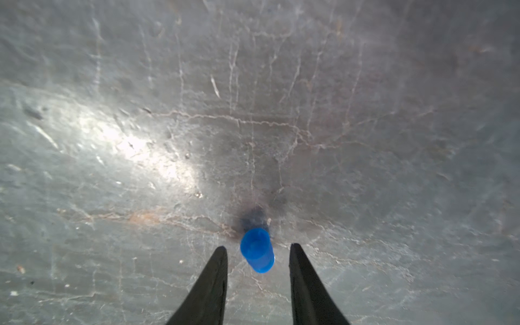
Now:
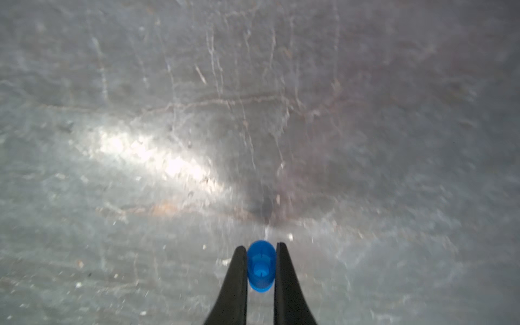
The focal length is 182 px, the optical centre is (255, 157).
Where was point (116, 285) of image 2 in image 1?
[65, 296]
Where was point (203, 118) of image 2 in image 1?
[208, 131]
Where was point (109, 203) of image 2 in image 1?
[76, 205]
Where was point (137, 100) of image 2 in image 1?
[135, 99]
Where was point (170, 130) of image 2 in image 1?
[168, 137]
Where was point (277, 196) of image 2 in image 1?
[268, 218]
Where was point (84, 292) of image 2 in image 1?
[20, 302]
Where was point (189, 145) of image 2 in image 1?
[187, 157]
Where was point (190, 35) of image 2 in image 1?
[212, 44]
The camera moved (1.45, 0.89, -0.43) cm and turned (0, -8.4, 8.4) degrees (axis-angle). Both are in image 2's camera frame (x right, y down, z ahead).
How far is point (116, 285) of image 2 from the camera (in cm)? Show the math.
Same point in image 1: (65, 296)
Lens distortion: small, but non-square pixels can throw off triangulation
Estimated depth ~ 13.5 cm
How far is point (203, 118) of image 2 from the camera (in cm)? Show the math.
Same point in image 1: (208, 131)
Lens distortion: small
With the camera's turn undone = (208, 131) rotated by (0, 8.4, -8.4) degrees = (232, 137)
Parallax in x = 232 - 203 = 29 px
Pixels from centre = 232 - 255 = -23 px
Depth = (focal length * move right - pixels from centre * move ahead) / parallax = (182 * 1.45 - (-23) * (-0.43)) / 29 = (263.9 - 9.89) / 29 = 254.01 / 29 = 8.8 cm
